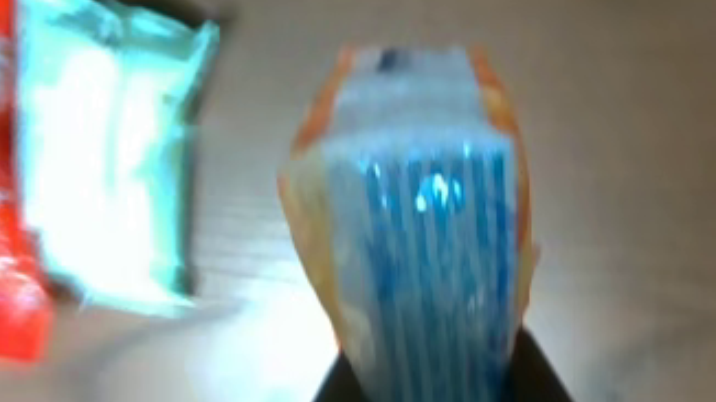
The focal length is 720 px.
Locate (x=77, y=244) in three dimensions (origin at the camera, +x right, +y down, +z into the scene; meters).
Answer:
(-0.113, 0.017, 0.305)

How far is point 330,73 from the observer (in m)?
0.295

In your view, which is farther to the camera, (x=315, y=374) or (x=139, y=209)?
(x=315, y=374)

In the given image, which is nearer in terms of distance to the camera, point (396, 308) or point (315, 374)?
point (396, 308)

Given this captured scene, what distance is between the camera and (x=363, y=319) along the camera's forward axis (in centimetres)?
7.5

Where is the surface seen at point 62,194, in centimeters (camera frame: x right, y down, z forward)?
(-11.7, -0.3, 29.8)

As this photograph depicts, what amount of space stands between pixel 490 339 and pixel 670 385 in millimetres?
267

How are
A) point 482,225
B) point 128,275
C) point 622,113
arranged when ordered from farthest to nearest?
point 128,275 > point 622,113 > point 482,225

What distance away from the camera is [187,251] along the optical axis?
0.325m

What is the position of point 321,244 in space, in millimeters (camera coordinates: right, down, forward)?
(-4, 4, 76)

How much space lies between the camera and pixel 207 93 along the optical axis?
30.6cm

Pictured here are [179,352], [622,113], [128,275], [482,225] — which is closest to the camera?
[482,225]

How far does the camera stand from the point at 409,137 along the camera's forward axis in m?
0.072

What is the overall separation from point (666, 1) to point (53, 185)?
10.06 inches

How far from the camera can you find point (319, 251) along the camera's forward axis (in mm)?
77

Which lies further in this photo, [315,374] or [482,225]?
[315,374]

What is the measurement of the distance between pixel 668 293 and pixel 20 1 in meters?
0.289

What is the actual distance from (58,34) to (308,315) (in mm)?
155

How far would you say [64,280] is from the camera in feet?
1.089

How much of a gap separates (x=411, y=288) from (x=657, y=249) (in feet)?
0.810

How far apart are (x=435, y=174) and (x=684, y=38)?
0.783 ft

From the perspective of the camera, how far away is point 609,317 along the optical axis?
301 millimetres

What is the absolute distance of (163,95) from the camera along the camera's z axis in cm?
27.9
